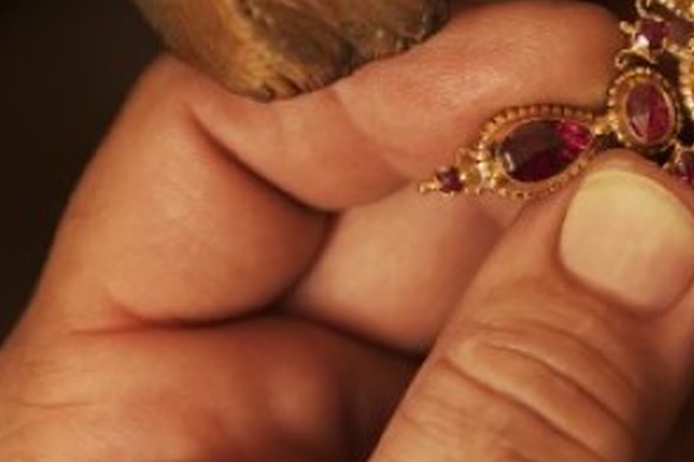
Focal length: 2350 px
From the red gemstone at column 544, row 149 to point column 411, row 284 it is 5.1 centimetres.
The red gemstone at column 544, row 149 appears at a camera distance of 25.2 centimetres.
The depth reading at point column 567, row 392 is 23.5 centimetres.
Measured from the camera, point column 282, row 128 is 27.2 centimetres away.
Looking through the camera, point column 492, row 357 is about 23.6 centimetres away.
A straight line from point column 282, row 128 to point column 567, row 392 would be 5.7 centimetres long.
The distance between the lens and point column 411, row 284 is 29.6 centimetres.
